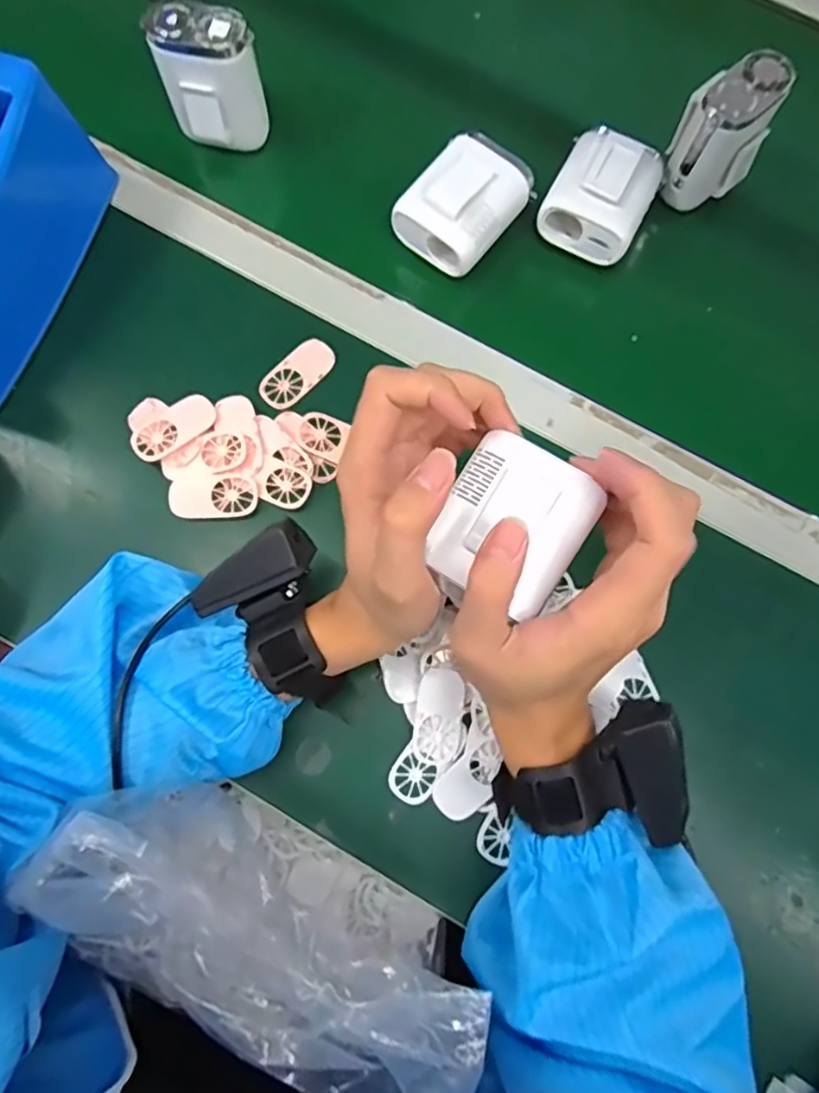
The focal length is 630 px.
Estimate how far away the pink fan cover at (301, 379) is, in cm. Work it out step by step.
Endpoints: (265, 403), (328, 345)
Real span ≈ 6.0 cm
Span in pixels = √((328 - 265)² + (403 - 345)²) = 86 px
Depth = focal length × real span / span in pixels = 630 × 6.0 / 86 = 44.0 cm
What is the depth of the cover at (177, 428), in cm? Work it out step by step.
Endpoints: (131, 448), (208, 399)
Real span ≈ 6.1 cm
Span in pixels = √((208 - 131)² + (448 - 399)²) = 91 px
Depth = focal length × real span / span in pixels = 630 × 6.1 / 91 = 42.2 cm
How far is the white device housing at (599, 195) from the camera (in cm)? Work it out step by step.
Endpoints: (630, 137), (570, 254)
Real span ≈ 9.4 cm
Span in pixels = √((630 - 570)² + (254 - 137)²) = 131 px
Depth = focal length × real span / span in pixels = 630 × 9.4 / 131 = 45.2 cm
